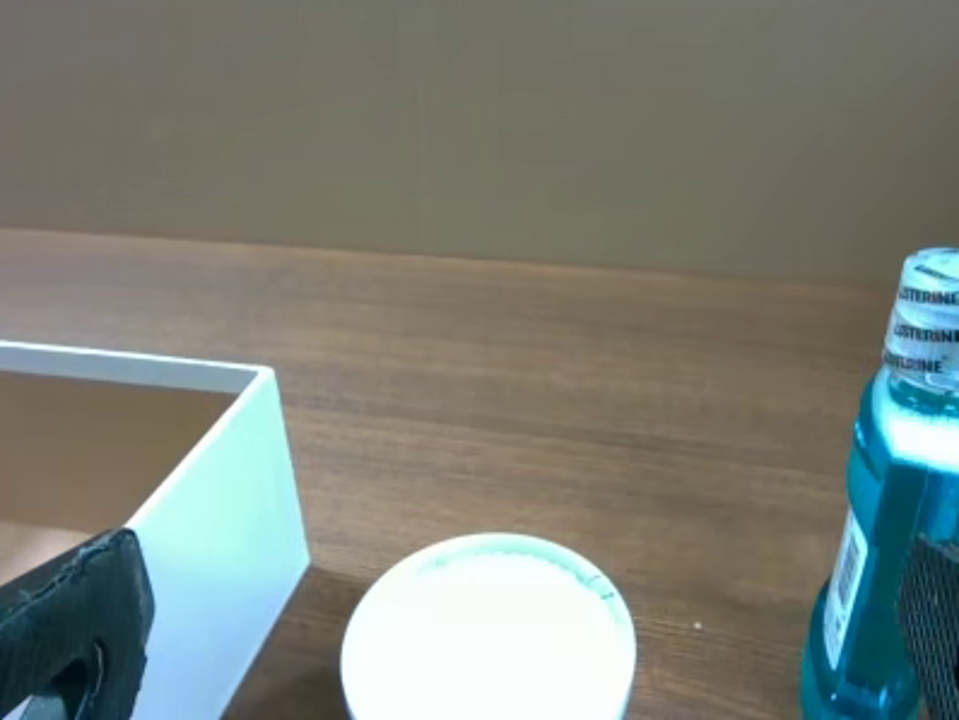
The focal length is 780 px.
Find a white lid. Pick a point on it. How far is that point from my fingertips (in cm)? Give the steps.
Where the fingertips would meet: at (543, 571), depth ≈ 9.5 cm
White lid: at (490, 624), depth ≈ 22.1 cm
Forward = object depth − fingertip depth = 22.1 − 9.5 = 12.6 cm
Right of the fingertips ≈ -1.5 cm
Down from the fingertips ≈ 6.2 cm
Straight-line distance = √(forward² + right² + down²) = √(12.6² + (-1.5)² + 6.2²) = 14.1 cm
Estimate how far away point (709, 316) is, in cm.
55.9
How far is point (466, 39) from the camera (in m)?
0.57
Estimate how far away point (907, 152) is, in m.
0.55
